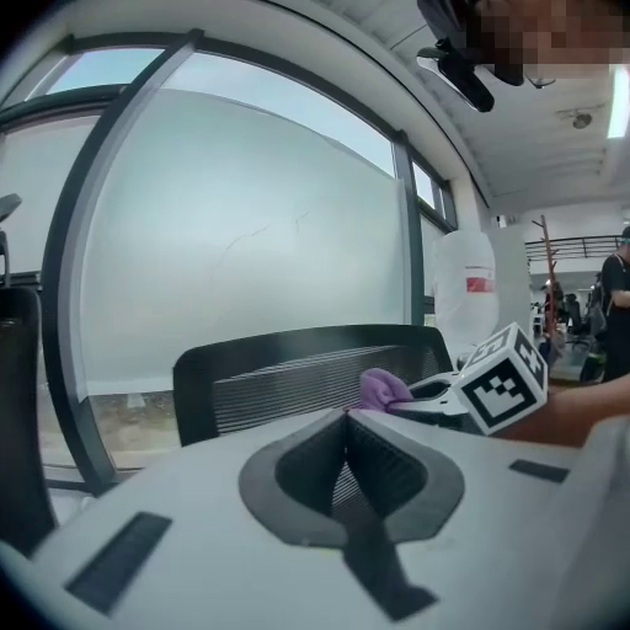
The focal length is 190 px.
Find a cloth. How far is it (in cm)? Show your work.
Position in the image: (382, 388)
Endpoints: (361, 388), (410, 392)
Span in the image = √((410 - 361)² + (392 - 388)²) = 49 px
Physical span ≈ 7.3 cm
Depth = focal length · physical span / span in the image = 190 · 7.3 / 49 = 28.3 cm
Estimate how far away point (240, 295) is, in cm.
64.3
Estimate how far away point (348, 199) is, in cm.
96.3
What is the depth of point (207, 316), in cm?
57.1
